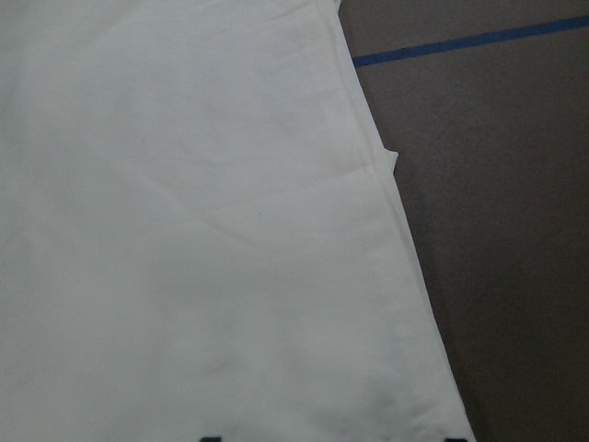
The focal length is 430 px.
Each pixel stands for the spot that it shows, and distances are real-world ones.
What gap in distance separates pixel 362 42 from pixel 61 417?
1.034 feet

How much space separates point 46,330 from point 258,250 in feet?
0.45

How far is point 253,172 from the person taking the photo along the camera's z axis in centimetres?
28.3

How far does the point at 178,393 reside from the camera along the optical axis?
226 millimetres

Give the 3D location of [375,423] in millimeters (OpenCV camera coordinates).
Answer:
(38, 97, 204)

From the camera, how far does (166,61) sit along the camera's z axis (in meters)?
0.35

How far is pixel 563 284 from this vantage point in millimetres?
220

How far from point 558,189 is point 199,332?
8.68 inches

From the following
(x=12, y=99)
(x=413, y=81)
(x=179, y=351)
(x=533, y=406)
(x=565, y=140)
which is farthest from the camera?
(x=12, y=99)

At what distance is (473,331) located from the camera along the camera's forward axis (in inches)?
8.52

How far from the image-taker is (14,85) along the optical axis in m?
0.36

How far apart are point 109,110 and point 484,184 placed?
27.7 cm

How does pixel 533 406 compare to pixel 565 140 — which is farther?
pixel 565 140

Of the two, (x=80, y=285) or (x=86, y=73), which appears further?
(x=86, y=73)

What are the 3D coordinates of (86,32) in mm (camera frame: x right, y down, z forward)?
(-189, -169, 385)

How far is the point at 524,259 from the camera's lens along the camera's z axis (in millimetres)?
229

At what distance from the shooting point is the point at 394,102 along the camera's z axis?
0.959 feet

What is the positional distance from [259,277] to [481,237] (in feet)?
0.42

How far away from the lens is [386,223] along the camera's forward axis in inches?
9.81

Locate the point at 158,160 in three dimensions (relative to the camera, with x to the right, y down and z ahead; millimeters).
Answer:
(-97, -42, 301)

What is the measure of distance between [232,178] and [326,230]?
76mm

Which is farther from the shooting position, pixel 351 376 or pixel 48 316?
pixel 48 316

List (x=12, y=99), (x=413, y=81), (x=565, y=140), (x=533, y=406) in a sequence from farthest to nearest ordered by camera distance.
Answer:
(x=12, y=99), (x=413, y=81), (x=565, y=140), (x=533, y=406)
